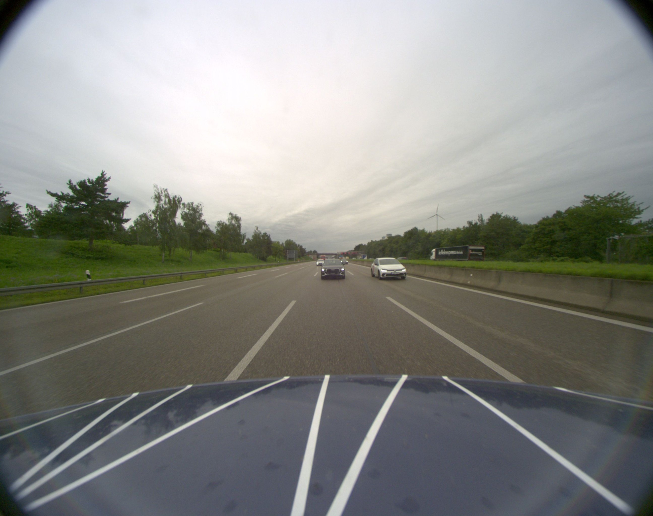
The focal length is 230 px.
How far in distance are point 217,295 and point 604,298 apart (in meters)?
13.3

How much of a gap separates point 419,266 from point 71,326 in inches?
708

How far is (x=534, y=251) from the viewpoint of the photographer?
41.7m

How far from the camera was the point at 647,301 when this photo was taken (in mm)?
4765

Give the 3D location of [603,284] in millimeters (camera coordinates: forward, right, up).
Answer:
(5542, 6665, -588)

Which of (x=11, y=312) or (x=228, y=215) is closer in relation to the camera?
(x=11, y=312)

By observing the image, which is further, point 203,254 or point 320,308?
point 203,254

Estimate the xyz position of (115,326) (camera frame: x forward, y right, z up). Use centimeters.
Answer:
(631, -584, -182)

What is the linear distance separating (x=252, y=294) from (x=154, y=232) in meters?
31.2

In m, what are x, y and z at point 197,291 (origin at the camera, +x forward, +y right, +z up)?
(13.29, -7.53, -1.78)

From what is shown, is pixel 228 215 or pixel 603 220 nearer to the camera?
pixel 603 220

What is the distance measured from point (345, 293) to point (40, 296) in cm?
1639

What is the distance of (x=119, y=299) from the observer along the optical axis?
1095 cm

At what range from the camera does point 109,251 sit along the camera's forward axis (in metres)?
30.1

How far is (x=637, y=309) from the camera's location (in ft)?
16.2

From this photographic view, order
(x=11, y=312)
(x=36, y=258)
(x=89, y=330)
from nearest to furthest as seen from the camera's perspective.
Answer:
(x=89, y=330), (x=11, y=312), (x=36, y=258)

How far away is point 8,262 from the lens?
1804cm

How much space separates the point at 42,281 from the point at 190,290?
9577mm

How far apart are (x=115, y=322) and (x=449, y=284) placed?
1376cm

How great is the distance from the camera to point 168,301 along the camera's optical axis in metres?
10.0

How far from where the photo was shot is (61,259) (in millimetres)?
22641

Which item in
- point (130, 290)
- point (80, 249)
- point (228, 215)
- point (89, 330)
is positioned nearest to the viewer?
point (89, 330)

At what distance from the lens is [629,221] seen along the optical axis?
31595 mm
